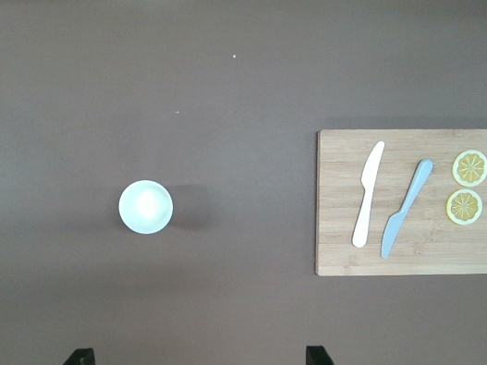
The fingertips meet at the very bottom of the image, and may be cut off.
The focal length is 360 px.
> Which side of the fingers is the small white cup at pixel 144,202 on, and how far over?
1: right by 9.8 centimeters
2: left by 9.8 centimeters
2
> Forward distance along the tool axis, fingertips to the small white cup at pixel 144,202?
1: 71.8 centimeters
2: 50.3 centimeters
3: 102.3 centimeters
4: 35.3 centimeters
4
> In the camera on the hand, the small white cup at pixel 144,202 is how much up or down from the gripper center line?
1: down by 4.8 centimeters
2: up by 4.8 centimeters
2
